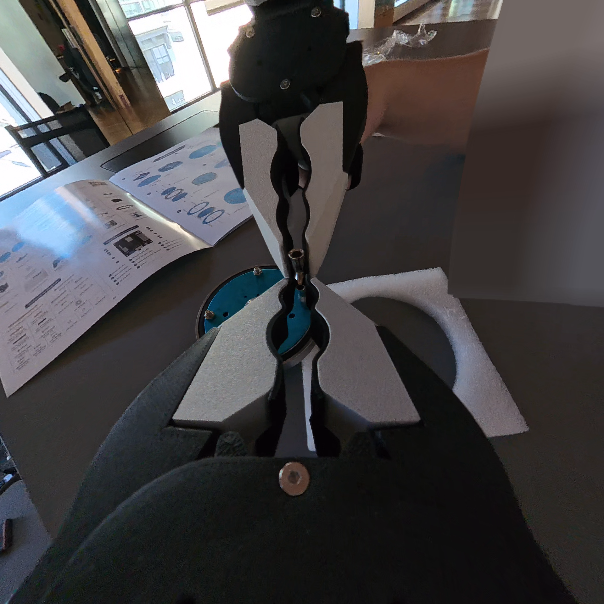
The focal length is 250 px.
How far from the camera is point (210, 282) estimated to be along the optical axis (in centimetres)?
24.4

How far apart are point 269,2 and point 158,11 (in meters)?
4.160

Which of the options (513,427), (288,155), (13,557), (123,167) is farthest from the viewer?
(13,557)

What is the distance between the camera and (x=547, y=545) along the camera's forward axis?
0.116 metres

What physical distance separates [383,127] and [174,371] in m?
0.288

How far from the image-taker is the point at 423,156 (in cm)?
32.6

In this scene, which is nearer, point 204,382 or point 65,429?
point 204,382

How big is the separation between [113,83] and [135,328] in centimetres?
505.7

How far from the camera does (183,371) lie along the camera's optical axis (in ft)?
0.256

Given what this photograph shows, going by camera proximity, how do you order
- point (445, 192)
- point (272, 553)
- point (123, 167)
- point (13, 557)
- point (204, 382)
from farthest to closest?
1. point (13, 557)
2. point (123, 167)
3. point (445, 192)
4. point (204, 382)
5. point (272, 553)

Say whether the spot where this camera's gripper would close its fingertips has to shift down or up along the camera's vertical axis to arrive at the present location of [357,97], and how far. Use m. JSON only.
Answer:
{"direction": "up", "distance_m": 0.101}

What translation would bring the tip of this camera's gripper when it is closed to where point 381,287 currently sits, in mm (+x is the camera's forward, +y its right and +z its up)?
(47, 63, -3)

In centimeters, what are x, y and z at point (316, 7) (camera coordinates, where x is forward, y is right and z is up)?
(14.5, 0.8, 16.9)

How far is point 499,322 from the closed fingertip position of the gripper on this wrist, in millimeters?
148

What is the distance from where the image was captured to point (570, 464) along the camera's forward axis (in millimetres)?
131

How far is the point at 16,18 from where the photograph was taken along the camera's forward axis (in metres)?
2.904

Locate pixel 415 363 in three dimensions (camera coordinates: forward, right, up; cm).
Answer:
(8.0, 3.6, -1.9)

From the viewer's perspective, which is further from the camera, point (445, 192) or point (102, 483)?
point (445, 192)

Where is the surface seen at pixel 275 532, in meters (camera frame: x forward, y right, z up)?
(0.043, -0.004, -0.039)

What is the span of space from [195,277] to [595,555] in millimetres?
305

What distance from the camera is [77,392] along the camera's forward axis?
0.193 metres

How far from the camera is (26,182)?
2445 millimetres

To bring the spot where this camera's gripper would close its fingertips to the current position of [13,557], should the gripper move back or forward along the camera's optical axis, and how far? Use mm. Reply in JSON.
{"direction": "forward", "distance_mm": 369}

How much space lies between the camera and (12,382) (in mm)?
205

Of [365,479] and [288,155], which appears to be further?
[288,155]

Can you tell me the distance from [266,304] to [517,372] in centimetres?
16.6

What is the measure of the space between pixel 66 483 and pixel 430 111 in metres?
0.414
